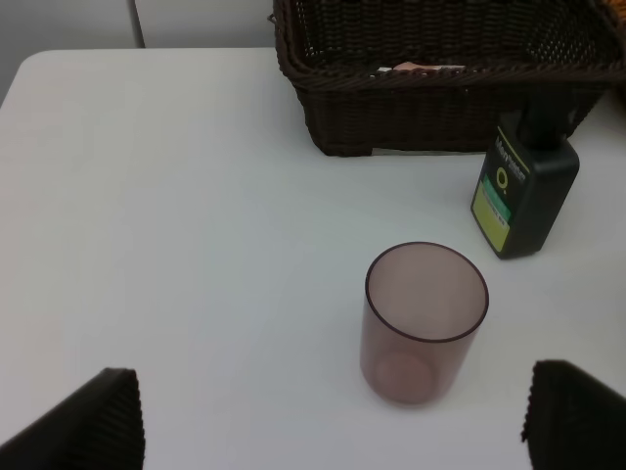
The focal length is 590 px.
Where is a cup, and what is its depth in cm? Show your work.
Location: (426, 294)
Edges: (419, 403), (430, 243)
Span in pixels = √((430 - 419)² + (403 - 243)²) = 160 px
Actual span ≈ 10.0 cm
Depth = focal length · actual span / span in pixels = 590 · 10.0 / 160 = 36.9 cm
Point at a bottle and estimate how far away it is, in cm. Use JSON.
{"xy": [531, 165], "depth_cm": 39.1}
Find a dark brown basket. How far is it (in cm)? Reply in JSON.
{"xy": [515, 46], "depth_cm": 62.2}
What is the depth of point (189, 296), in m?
0.432
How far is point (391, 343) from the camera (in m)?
0.324
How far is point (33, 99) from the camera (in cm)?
57.8
